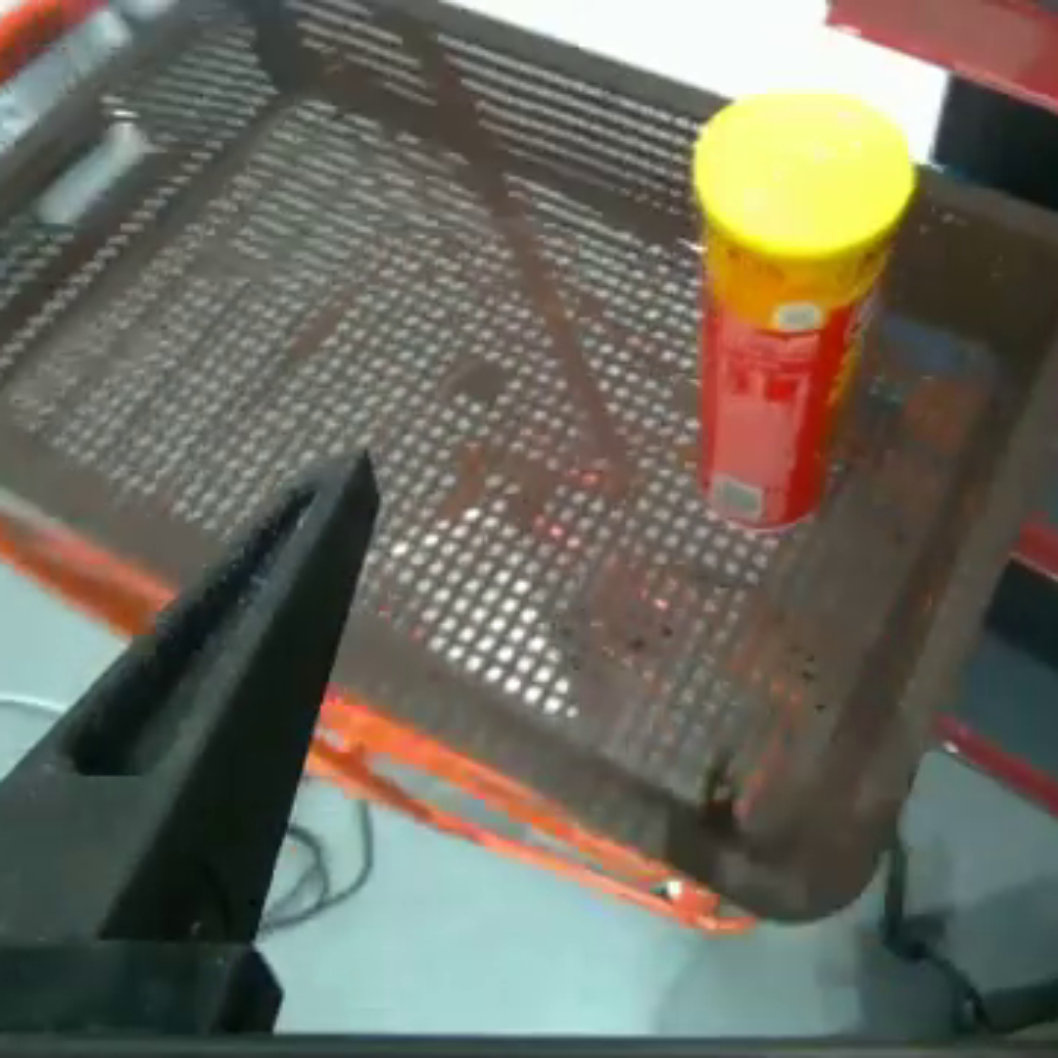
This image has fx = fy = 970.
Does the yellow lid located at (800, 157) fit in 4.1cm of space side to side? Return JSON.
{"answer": false}
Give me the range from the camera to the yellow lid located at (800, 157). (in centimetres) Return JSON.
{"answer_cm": 33.2}
